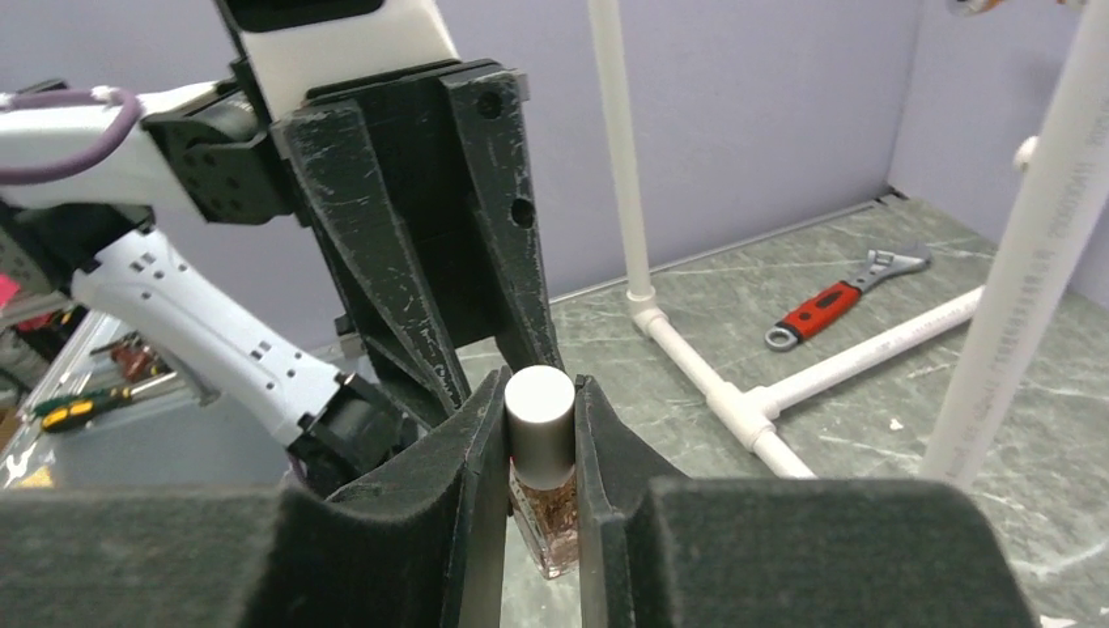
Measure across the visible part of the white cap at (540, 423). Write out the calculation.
Physical size ≈ 3.0 cm
Opposite edges: (540, 365), (540, 489)
Size in pixels = 489 − 365 = 124 px
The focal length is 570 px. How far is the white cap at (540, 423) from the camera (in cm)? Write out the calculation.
Depth = focal length × physical size / size in pixels = 570 × 3.0 / 124 = 13.8 cm
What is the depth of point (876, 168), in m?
0.83
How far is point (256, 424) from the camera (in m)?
0.70
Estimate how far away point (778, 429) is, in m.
0.54
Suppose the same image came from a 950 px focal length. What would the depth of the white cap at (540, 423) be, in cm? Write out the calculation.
Depth = focal length × physical size / size in pixels = 950 × 3.0 / 124 = 23.0 cm
